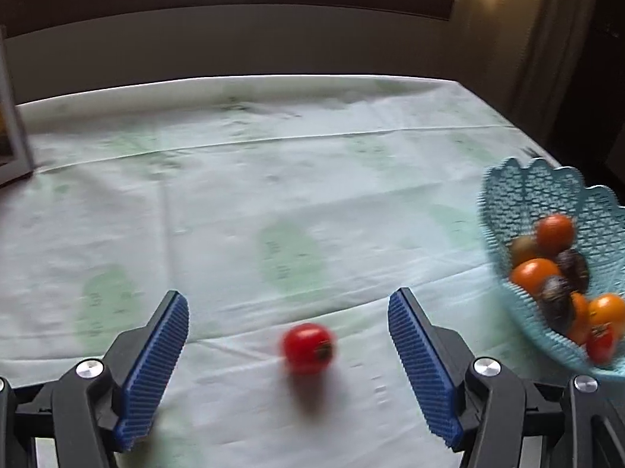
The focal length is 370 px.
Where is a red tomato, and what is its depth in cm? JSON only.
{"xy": [308, 347], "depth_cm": 16.9}
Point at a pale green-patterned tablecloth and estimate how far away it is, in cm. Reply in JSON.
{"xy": [233, 177], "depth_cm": 30.1}
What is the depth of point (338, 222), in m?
0.27
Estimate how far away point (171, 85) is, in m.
0.38
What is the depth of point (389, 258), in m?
0.25
